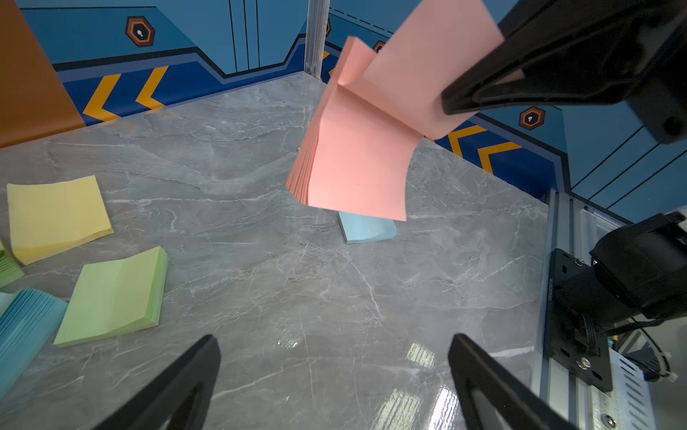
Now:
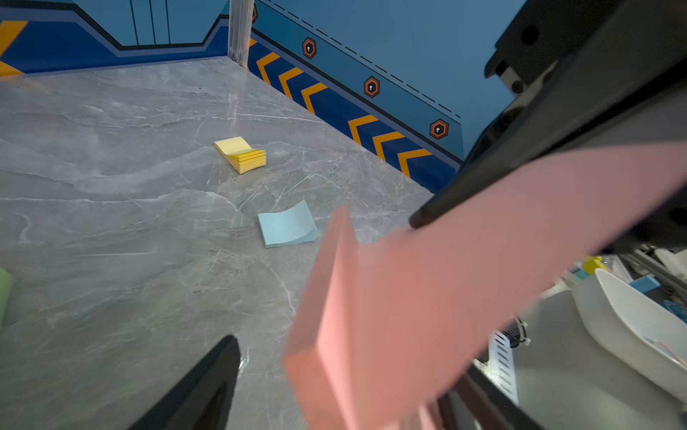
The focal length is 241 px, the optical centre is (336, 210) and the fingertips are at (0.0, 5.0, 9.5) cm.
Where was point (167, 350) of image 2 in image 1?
[271, 325]
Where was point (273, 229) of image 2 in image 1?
[353, 226]
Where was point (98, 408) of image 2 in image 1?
[226, 364]
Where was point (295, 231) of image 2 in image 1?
[373, 229]
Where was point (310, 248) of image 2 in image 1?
[388, 246]
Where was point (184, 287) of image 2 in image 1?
[281, 274]
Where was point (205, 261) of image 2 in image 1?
[296, 252]
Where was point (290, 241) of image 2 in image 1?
[369, 238]
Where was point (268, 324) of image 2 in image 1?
[353, 314]
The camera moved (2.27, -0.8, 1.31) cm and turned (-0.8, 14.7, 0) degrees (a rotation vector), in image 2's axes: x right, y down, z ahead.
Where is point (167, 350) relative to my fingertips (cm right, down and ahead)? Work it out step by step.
Same point in image 1: (271, 325)
Lens distortion: small
With the camera's turn undone = (271, 325) rotated by (0.8, -14.7, 0) degrees = (199, 333)
Disparity in x = 199 - 167 = 32 px
Pixels from centre = 199 - 336 = -137 px
Depth = (focal length * move right - pixels from centre * move ahead) / disparity = (241 * 2.27 - (-137) * 1.31) / 32 = (547.07 - (-179.47)) / 32 = 726.54 / 32 = 22.7 cm
Right of the camera ≈ -15.9 cm
Down from the camera ≈ 12.3 cm
From the fingertips = (right, down, depth) - fingertips = (-15.9, 12.3, 22.7) - (0.0, 5.0, 9.5) = (-15.9, 7.3, 13.2) cm
Would closing now pinch that exact spot? no
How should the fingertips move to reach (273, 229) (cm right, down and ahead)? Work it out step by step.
Same point in image 1: (353, 226)
Lens distortion: small
With the camera's turn undone = (353, 226) rotated by (0.8, -14.7, 0) degrees = (291, 223)
Disparity in x = 291 - 273 = 18 px
Pixels from centre = 291 - 336 = -45 px
Depth = (focal length * move right - pixels from centre * move ahead) / disparity = (241 * 2.27 - (-45) * 1.31) / 18 = (547.07 - (-58.95)) / 18 = 606.02 / 18 = 33.7 cm
Right of the camera ≈ -8.8 cm
Down from the camera ≈ 2.4 cm
From the fingertips = (right, down, depth) - fingertips = (-8.8, 2.4, 33.7) - (0.0, 5.0, 9.5) = (-8.8, -2.6, 24.2) cm
Would closing now pinch that exact spot? no
